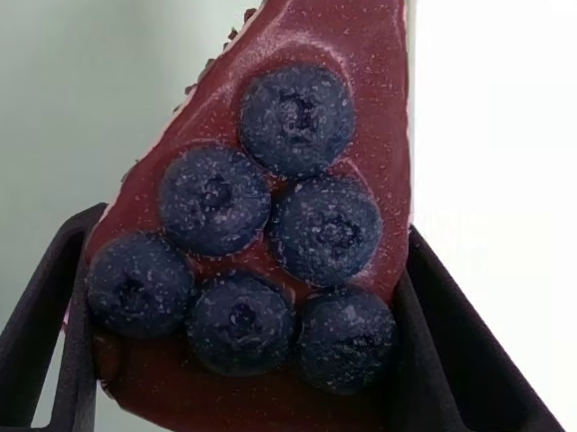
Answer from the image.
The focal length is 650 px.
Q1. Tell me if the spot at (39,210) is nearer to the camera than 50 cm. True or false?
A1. True

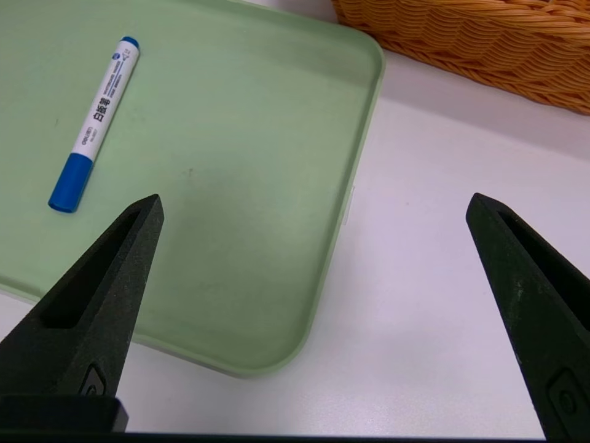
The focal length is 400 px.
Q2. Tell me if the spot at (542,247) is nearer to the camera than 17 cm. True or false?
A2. True

